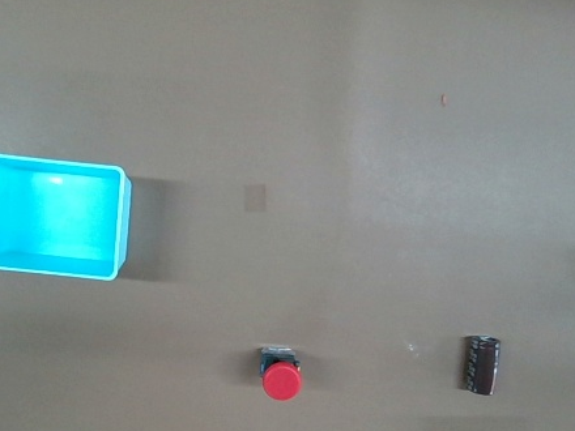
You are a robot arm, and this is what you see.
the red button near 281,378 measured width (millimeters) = 37
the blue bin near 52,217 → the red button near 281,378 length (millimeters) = 298
